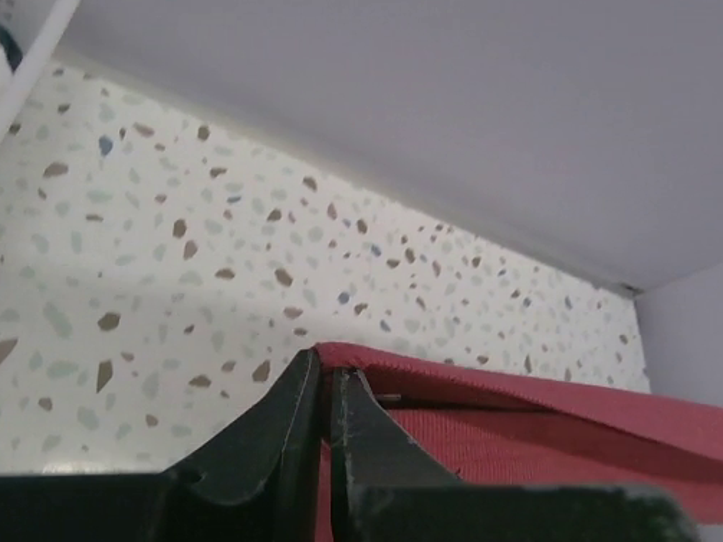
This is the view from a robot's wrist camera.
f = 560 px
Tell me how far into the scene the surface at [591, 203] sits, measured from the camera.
74.3cm
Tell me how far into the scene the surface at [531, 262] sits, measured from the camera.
80.3cm
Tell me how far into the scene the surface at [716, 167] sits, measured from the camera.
66.7cm
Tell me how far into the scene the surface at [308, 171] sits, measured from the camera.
64.5cm
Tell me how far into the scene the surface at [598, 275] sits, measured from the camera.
88.6cm
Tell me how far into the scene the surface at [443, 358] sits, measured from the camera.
64.6cm
